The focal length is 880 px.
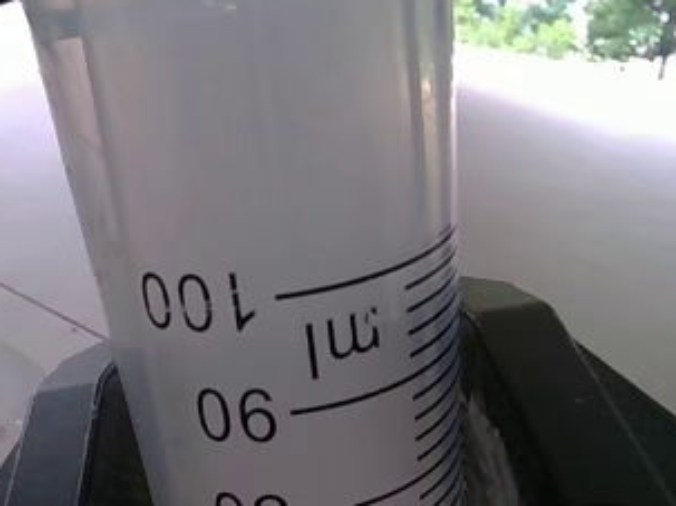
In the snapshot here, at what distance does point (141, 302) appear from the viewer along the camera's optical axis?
2.92 inches

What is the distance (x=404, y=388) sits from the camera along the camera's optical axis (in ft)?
0.259

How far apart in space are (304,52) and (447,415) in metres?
0.036

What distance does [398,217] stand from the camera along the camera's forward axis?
75mm

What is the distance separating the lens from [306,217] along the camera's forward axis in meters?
0.071

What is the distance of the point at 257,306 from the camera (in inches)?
2.82

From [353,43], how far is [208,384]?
3.0 centimetres

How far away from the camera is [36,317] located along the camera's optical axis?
1.109ft

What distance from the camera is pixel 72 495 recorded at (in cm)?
6.5

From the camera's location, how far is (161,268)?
0.073 metres

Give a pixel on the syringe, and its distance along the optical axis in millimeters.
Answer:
(279, 424), 75 millimeters

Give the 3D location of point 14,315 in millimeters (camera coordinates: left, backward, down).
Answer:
(129, -338, 25)

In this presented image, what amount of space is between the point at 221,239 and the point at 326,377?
15 millimetres

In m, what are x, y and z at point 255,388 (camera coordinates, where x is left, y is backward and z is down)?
(0.007, -0.074, 0.011)

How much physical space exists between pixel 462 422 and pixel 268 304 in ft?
0.085
